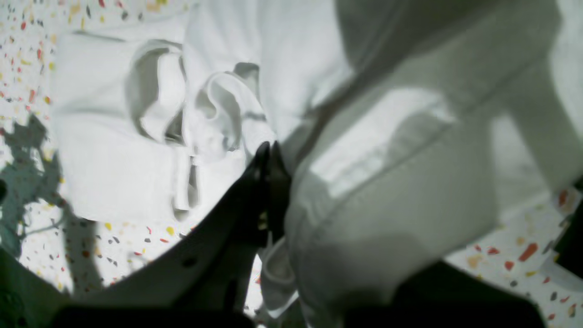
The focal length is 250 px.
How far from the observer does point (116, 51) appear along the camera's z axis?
269 millimetres

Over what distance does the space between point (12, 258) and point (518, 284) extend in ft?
2.38

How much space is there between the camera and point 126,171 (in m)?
0.29

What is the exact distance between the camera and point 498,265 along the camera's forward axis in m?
0.23

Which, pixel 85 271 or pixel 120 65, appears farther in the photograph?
pixel 85 271

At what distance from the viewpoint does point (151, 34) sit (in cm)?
27.7

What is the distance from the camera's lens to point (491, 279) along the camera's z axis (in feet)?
0.78

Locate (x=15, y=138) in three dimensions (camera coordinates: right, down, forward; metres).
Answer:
(-0.411, -0.038, 0.365)

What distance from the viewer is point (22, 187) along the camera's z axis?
387 millimetres

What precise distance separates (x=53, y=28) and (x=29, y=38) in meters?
0.05

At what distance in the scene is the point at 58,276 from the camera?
406 mm

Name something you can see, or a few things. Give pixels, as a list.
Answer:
- T-shirt (387, 182)

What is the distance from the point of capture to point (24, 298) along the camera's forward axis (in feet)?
1.37

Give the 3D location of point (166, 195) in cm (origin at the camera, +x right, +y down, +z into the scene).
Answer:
(-13.9, 3.4, 27.9)

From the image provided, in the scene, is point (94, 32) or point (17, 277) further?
point (17, 277)

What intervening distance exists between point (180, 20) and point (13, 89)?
0.937ft
